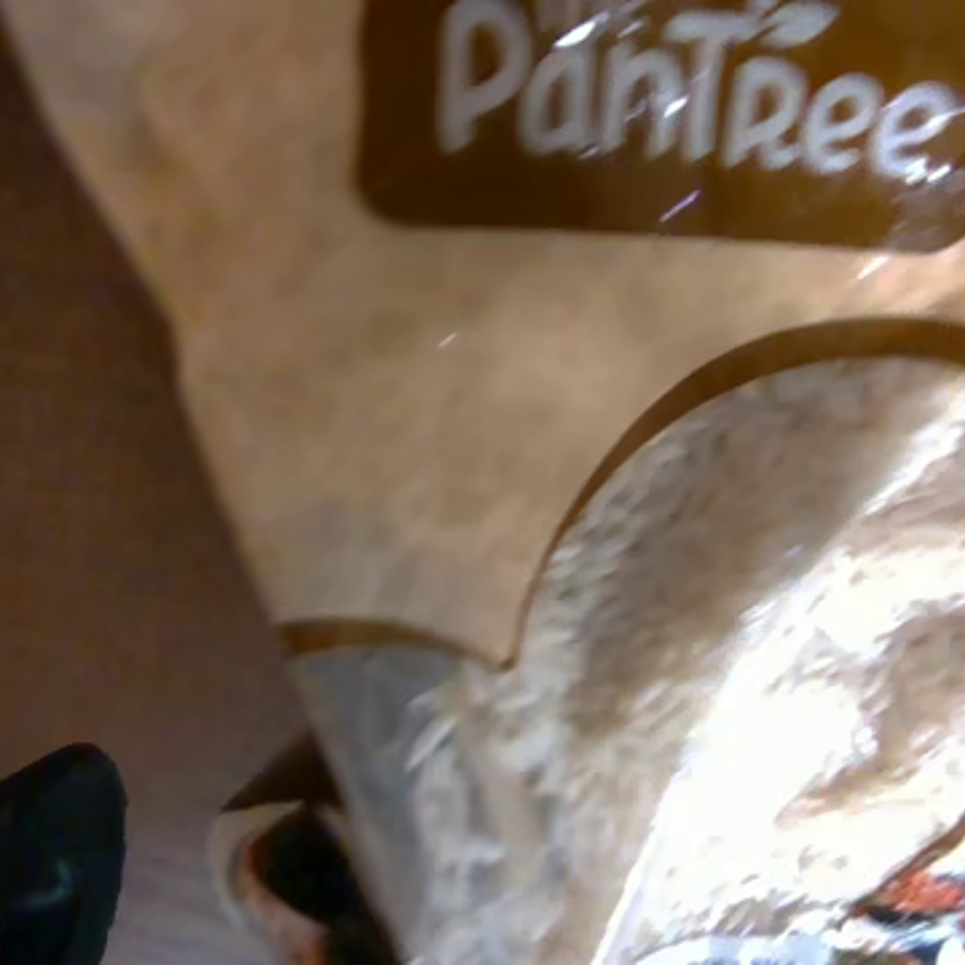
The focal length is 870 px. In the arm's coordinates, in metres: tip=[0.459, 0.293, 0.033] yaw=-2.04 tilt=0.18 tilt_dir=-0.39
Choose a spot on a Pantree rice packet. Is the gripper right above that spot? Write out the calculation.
Pantree rice packet: at (660, 617)
Going straight down, the gripper lands at: (601, 732)
Offset right in the picture ~ 0.007 m
Offset up in the picture ~ 0.015 m
Picture right, in the arm's axes = (cos(yaw), sin(yaw)) = (cos(-2.04), sin(-2.04)) = (-0.452, -0.892)
Picture up, in the arm's axes = (-sin(yaw), cos(yaw)) = (0.892, -0.452)
Move = offset right * picture right + offset up * picture up = 0.007 * (-0.452, -0.892) + 0.015 * (0.892, -0.452) = (0.010, -0.013) m
Target = tip + move = (0.459, 0.293) + (0.010, -0.013) = (0.469, 0.280) m
Length of the move = sqrt(0.010**2 + (-0.013)**2) = 0.016 m
Lined up (within 0.02 m)? 0.016 < 0.02, so yes
